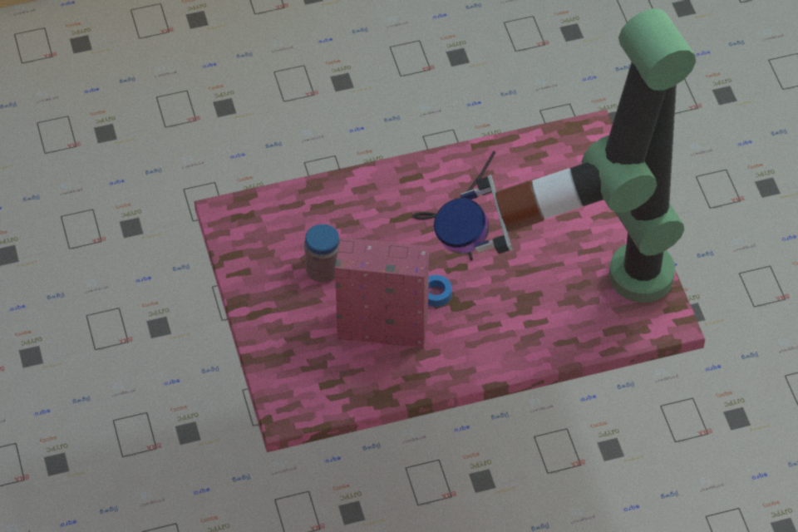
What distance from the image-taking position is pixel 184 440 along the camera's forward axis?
510.8cm

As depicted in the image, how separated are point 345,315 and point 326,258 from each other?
0.402ft

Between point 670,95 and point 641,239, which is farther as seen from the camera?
point 641,239

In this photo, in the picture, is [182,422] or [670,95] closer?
[670,95]

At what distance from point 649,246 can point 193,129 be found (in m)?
1.638

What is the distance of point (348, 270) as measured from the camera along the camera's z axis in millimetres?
4145

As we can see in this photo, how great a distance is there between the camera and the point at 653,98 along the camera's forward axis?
3.890 metres

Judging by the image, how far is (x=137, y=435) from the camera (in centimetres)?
511.6

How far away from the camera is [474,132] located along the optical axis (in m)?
5.579

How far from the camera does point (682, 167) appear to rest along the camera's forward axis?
18.110 feet

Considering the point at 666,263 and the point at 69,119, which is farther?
the point at 69,119

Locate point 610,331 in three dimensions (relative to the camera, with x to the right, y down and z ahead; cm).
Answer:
(36.2, 11.2, 432.0)

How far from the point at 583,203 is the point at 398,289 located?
37.6 cm

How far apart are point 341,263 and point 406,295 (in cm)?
12.4

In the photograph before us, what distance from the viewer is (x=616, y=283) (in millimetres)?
4346

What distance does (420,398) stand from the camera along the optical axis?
4240 millimetres

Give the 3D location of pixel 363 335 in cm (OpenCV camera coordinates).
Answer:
(-6.0, 11.8, 429.3)
